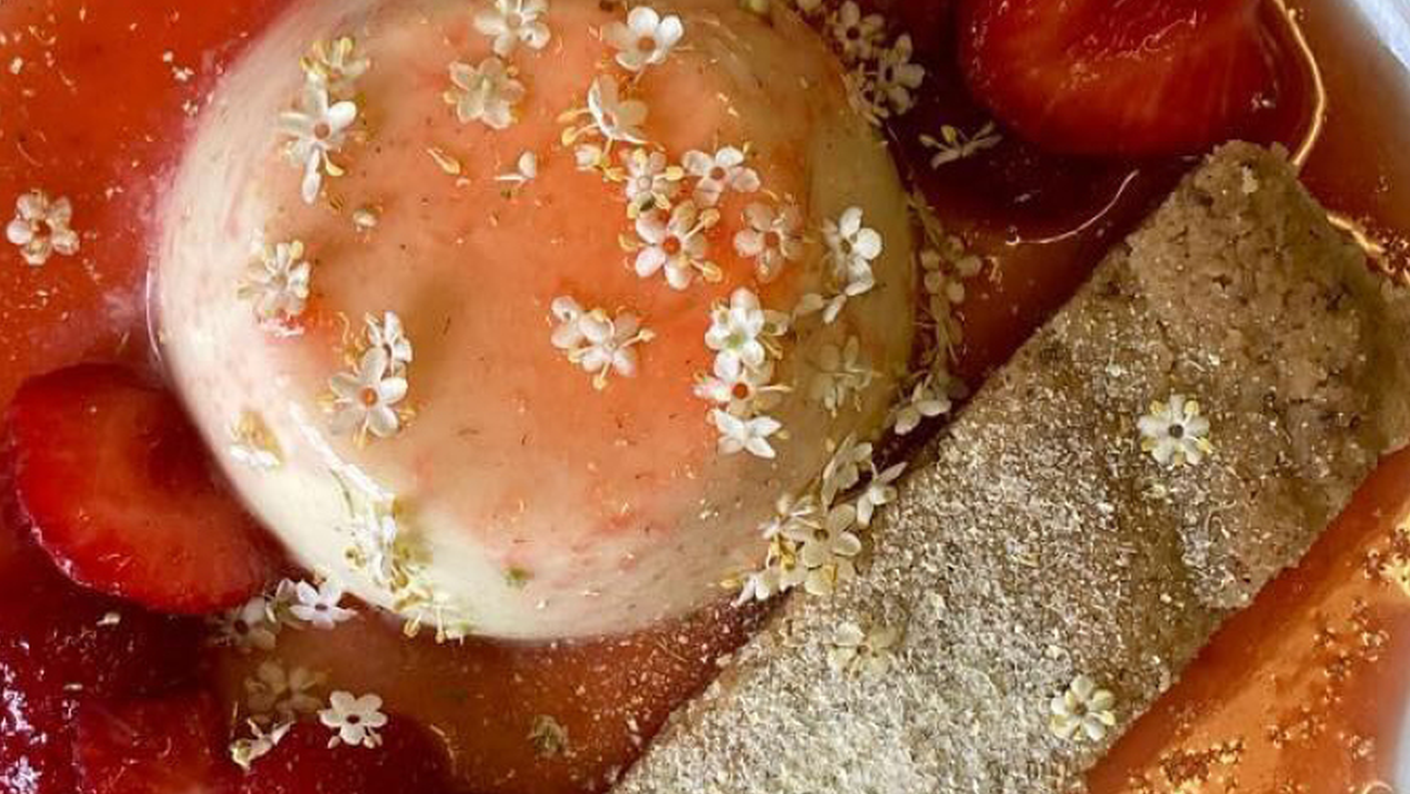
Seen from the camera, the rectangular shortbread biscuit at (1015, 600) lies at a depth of 25.0 cm.
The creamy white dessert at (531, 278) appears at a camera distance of 23.5 cm.
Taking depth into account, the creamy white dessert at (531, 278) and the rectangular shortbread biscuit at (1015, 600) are 6.2 cm apart.
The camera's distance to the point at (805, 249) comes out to 23.7 cm.
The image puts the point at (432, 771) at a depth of 26.1 cm.
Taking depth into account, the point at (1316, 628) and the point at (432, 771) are 9.9 cm apart.
